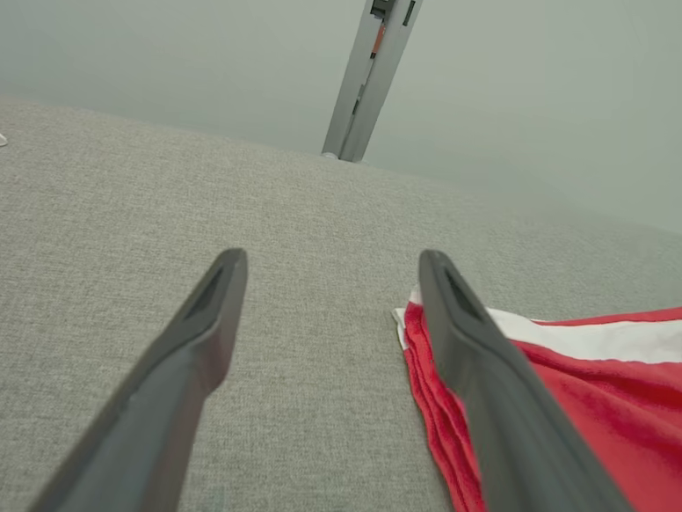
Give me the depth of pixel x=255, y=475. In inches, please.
6.7 in

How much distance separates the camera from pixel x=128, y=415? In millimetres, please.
62 mm

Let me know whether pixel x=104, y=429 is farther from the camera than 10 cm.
No

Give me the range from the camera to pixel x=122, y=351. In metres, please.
0.187 m

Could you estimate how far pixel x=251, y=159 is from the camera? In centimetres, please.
36.9 cm

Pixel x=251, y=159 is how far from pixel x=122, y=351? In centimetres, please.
22.3 cm

